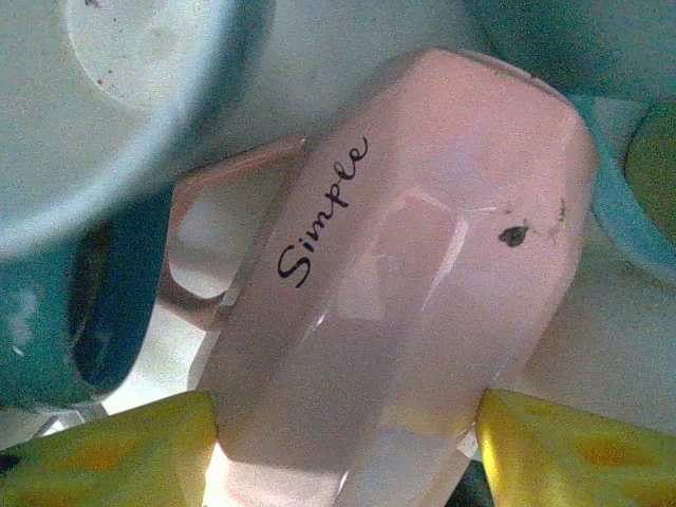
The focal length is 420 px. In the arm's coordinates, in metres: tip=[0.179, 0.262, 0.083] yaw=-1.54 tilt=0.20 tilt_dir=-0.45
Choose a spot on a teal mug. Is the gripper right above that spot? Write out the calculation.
Teal mug: pixel (63, 306)
Spot straight below the gripper: (345, 411)
Gap right in the picture ≈ -0.047 m
Gap up in the picture ≈ 0.033 m
Picture right, in the arm's axes = (cos(yaw), sin(yaw)) = (cos(-1.54), sin(-1.54)) = (0.031, -1.000)
Picture up, in the arm's axes = (-sin(yaw), cos(yaw)) = (1.000, 0.031)
Move = gap right * picture right + gap up * picture up = -0.047 * (0.031, -1.000) + 0.033 * (1.000, 0.031) = (0.032, 0.048) m
Target = tip + move = (0.179, 0.262) + (0.032, 0.048) = (0.211, 0.310) m
Length of the move = sqrt(0.032^2 + 0.048^2) = 0.058 m
Lined up (within 0.02 m)? 0.058 >= 0.02, so no
